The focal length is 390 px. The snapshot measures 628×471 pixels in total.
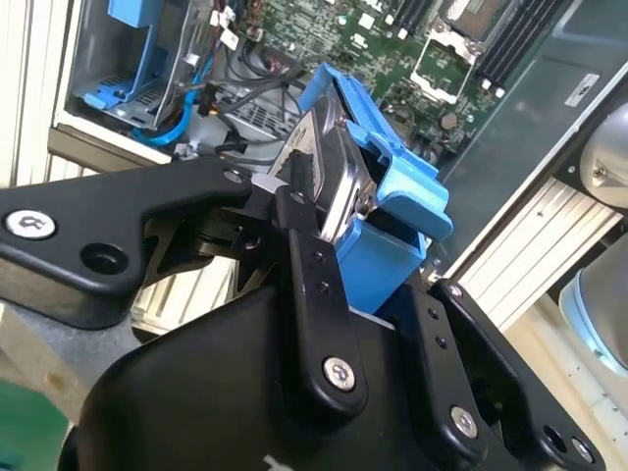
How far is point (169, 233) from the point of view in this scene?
0.313 feet

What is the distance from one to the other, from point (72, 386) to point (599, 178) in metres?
0.606

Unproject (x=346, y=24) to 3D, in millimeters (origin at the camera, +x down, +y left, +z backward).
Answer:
(-227, -37, -418)

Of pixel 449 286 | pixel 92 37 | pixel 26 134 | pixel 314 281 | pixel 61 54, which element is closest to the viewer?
pixel 314 281

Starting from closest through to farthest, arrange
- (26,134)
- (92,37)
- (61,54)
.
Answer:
(92,37)
(61,54)
(26,134)

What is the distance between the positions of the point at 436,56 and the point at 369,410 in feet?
1.491

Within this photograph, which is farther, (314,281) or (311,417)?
(314,281)

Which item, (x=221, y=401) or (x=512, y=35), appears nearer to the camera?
(x=221, y=401)

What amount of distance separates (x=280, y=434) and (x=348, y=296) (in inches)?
2.37

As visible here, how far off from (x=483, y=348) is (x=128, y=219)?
0.323ft

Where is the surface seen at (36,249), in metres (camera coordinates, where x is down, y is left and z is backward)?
(0.003, 0.045, -0.063)

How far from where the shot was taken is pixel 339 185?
12.6 centimetres

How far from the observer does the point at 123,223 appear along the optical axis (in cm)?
7.6

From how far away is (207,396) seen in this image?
0.206 feet

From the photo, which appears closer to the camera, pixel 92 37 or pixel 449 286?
pixel 449 286

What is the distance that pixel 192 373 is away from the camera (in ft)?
0.212

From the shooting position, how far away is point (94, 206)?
0.251ft

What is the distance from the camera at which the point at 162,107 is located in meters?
0.327

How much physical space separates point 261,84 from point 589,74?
32.7 cm

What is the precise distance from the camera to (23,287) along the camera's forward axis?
6.3cm

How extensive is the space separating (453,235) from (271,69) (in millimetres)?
284

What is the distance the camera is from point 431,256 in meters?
0.473

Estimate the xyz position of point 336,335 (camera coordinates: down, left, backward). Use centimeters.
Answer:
(2.0, -0.5, -7.7)
